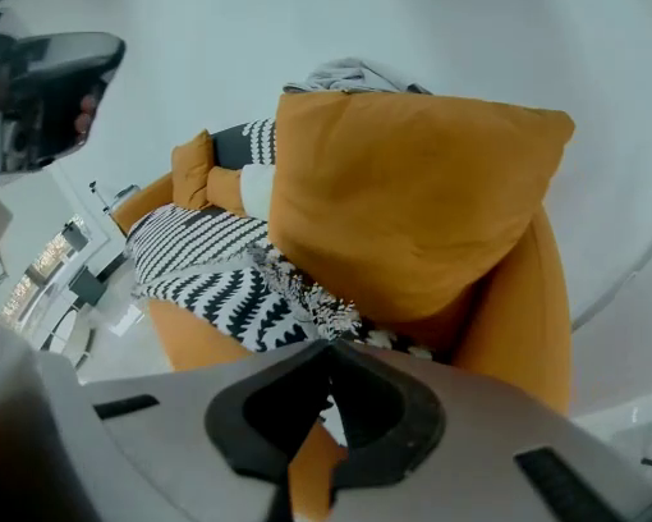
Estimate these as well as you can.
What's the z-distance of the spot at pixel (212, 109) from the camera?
25.5 inches.
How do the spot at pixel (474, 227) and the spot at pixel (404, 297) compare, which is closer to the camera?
The spot at pixel (474, 227).
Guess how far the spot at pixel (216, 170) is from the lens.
27.7 inches.
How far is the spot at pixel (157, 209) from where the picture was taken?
38.0 inches.
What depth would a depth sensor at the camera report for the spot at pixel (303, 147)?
12.3 inches.
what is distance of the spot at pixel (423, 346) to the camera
10.4 inches.
